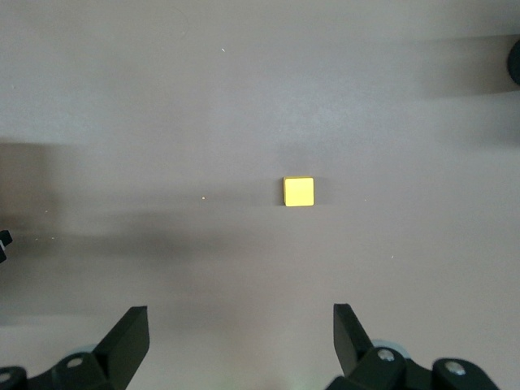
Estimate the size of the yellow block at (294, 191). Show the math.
True size ≈ 5.2 cm
Edge pixels: (283, 191), (313, 191)
Size in pixels = 313 − 283 = 30 px
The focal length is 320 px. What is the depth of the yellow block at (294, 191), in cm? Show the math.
Depth = focal length × true size / size in pixels = 320 × 5.2 / 30 = 55.5 cm
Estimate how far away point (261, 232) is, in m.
0.62
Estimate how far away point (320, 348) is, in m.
0.66
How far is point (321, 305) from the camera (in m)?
0.64
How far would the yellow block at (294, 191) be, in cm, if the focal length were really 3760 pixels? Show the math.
Depth = focal length × true size / size in pixels = 3760 × 5.2 / 30 = 651.7 cm
